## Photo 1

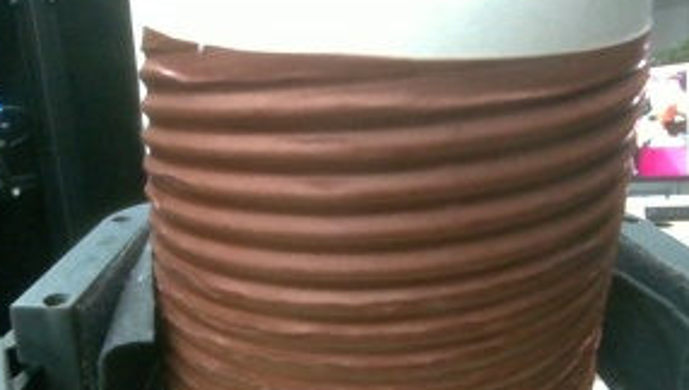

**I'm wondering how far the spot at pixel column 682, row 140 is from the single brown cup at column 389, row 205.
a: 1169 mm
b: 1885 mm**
b

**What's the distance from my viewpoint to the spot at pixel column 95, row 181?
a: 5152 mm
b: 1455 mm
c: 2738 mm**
b

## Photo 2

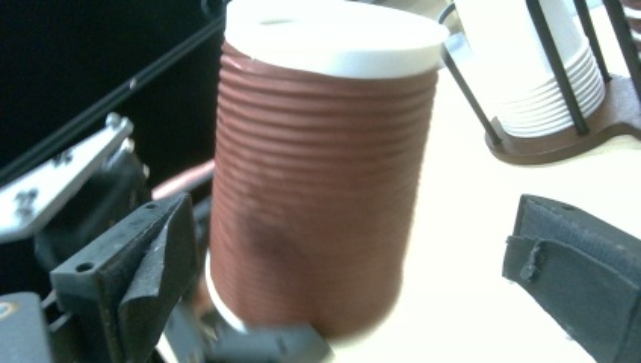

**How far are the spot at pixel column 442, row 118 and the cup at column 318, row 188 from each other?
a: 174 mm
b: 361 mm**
b

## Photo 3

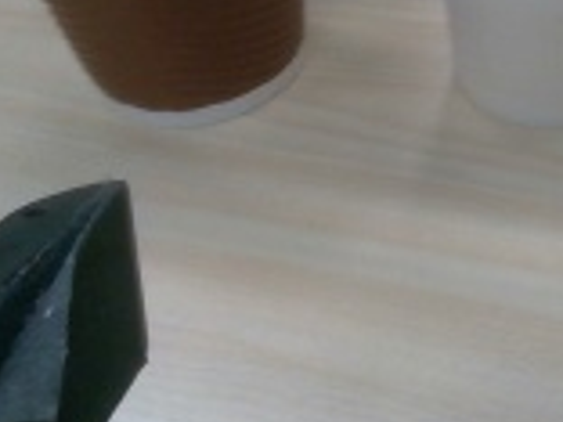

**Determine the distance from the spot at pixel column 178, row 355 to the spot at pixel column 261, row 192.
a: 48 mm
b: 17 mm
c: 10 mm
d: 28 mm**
a

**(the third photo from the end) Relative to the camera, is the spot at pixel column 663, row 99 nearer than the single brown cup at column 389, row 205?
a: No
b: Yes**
a

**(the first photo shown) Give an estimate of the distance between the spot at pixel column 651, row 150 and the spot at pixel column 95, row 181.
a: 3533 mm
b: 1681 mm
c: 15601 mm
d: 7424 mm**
b

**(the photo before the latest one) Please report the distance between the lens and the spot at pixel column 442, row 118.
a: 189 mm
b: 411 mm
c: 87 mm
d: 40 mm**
b

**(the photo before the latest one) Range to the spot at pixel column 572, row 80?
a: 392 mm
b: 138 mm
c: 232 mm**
c

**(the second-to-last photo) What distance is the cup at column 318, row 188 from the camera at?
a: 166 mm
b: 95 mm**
b

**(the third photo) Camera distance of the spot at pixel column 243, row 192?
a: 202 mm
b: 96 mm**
a

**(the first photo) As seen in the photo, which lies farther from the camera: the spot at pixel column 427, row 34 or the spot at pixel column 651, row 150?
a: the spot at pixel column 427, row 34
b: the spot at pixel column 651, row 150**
b

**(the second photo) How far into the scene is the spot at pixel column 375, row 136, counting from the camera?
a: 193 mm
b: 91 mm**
b

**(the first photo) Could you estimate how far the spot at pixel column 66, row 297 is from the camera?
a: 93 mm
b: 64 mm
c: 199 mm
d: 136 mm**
b

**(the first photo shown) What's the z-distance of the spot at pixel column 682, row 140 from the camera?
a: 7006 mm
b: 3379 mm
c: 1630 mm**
c

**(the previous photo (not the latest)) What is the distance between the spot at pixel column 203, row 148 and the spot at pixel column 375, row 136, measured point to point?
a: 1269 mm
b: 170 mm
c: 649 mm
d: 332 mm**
a

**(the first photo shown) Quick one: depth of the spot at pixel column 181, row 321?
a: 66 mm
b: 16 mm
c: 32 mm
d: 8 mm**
a

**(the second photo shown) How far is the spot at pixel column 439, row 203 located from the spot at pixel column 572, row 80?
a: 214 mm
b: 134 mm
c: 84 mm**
b

